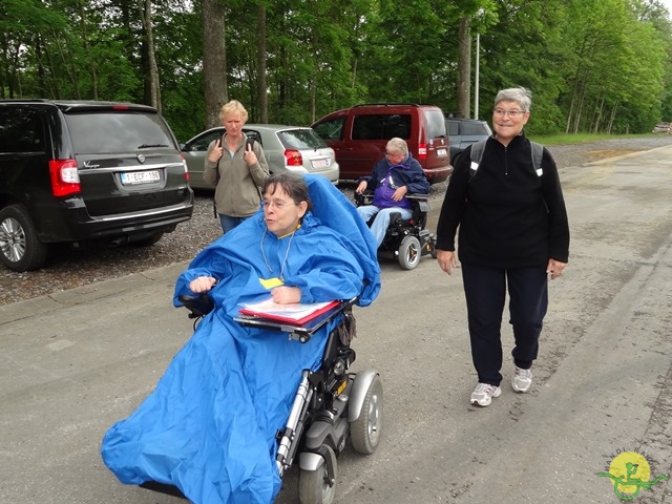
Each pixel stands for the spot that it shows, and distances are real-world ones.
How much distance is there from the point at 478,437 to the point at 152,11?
19975mm

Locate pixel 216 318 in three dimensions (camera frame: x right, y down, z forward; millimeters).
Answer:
(-543, 304, 2609)

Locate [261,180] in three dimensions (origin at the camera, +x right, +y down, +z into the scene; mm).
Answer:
(-678, -659, 5242)

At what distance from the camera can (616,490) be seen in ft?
9.02

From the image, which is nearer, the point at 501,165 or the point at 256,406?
the point at 256,406

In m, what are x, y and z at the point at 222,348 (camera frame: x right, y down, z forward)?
(-0.49, 0.41, 2.44)

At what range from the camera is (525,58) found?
30703 millimetres

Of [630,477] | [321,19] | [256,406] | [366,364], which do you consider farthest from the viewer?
[321,19]

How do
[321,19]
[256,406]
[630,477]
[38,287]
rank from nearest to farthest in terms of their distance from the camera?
[256,406]
[630,477]
[38,287]
[321,19]

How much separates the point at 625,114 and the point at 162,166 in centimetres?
7039

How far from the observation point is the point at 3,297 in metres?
5.59

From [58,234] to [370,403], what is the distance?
436 cm

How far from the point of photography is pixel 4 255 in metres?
6.36

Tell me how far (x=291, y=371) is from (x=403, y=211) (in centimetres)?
450

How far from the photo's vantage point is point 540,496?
2719 millimetres

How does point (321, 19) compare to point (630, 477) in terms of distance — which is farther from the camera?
point (321, 19)

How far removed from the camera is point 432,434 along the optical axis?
327 cm

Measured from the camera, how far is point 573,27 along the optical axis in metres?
42.0

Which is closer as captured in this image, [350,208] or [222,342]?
[222,342]

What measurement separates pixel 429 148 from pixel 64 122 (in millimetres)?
8235

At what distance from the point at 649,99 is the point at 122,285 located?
61050 millimetres

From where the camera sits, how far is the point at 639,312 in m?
5.29

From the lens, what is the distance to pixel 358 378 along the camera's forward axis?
3000mm
